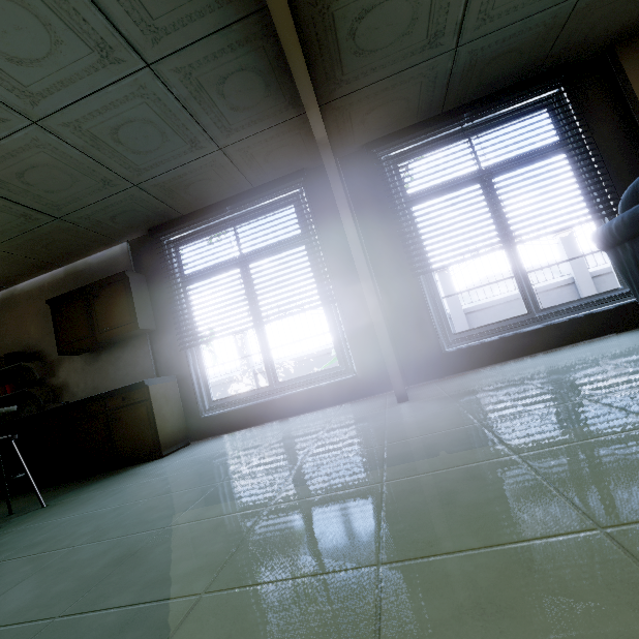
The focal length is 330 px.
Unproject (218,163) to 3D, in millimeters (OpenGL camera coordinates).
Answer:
(-1063, 1639, -3470)

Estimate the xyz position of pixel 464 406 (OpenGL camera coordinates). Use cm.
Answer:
(93, -56, -212)

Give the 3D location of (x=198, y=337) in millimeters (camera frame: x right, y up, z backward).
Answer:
(-1519, -228, -4134)

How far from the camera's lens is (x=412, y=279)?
3.69 metres

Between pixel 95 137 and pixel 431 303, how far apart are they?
3.48 metres

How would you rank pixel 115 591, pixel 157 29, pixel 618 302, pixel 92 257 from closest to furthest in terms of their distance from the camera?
pixel 115 591
pixel 157 29
pixel 618 302
pixel 92 257

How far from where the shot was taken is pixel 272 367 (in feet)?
13.1

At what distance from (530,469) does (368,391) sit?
8.66 feet

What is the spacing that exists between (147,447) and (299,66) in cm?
374

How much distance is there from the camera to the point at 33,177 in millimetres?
2959

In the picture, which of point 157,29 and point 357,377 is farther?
point 357,377

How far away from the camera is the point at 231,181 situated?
3.83 meters

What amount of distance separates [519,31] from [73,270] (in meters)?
5.79

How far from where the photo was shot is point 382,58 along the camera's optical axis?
9.02 ft

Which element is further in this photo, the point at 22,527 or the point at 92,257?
the point at 92,257

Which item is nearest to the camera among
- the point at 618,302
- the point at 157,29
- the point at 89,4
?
the point at 89,4

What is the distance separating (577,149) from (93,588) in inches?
194

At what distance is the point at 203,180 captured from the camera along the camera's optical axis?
12.0 feet

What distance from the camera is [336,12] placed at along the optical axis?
7.48 ft

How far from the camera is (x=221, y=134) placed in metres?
3.09

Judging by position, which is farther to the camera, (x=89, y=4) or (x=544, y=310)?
(x=544, y=310)

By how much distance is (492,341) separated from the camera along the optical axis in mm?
3477

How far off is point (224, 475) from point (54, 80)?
2851 mm
